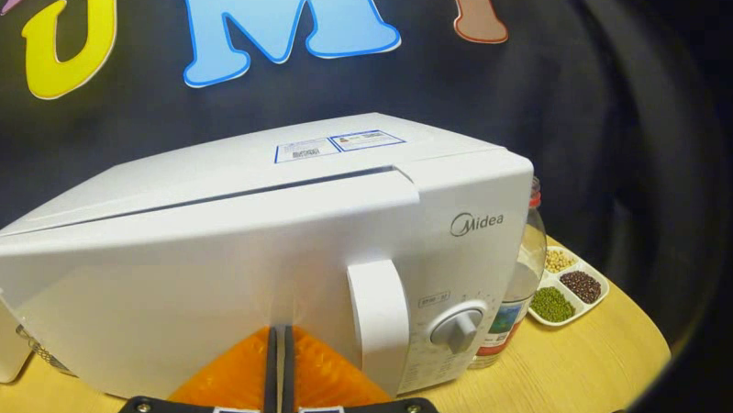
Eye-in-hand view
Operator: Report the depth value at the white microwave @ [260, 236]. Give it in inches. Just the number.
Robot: 4.1
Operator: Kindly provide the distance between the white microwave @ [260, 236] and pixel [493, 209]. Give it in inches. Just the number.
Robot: 3.9
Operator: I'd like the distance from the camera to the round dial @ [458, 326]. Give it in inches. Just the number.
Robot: 6.1
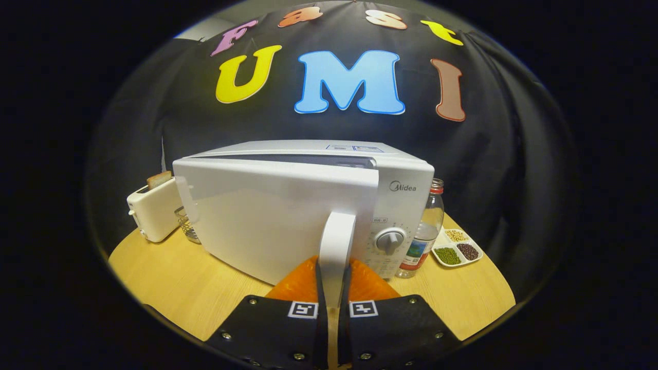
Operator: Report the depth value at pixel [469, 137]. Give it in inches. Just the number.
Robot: 16.0
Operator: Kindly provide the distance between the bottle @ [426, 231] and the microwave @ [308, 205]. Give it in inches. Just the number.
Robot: 7.0
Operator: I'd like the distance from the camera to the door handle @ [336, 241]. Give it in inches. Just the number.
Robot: 4.2
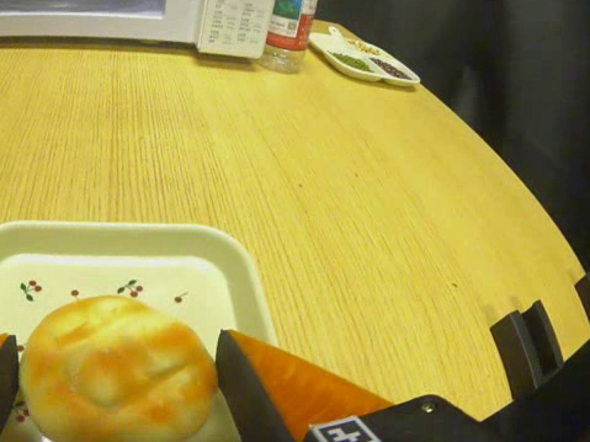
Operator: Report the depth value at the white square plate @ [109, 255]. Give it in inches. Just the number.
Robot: 7.4
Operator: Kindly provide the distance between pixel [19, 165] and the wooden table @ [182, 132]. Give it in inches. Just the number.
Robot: 5.0
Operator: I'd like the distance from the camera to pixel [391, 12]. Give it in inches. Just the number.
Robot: 28.2
